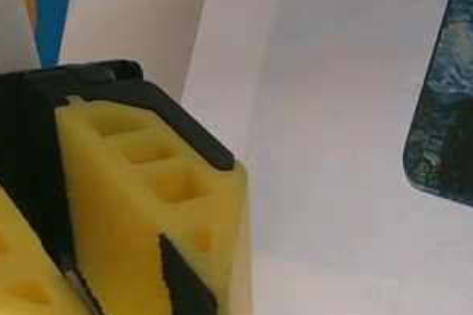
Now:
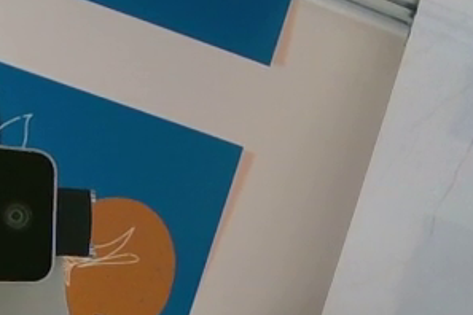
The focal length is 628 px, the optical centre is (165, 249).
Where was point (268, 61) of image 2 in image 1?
out of view
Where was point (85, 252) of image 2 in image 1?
moved
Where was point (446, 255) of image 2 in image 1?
out of view
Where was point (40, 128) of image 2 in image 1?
out of view
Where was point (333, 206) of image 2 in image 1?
out of view
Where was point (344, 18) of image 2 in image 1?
out of view
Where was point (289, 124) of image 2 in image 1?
out of view
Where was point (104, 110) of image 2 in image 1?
out of view
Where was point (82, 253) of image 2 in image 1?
moved
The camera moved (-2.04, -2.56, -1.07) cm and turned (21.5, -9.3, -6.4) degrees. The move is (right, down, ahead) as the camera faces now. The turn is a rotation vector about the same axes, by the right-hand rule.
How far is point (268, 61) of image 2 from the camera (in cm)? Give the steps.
In image 1: out of view, so can't triangulate
Depth ≈ 78.0 cm
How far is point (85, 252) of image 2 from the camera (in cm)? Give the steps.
In image 1: it moved, so can't triangulate
Depth ≈ 20.6 cm
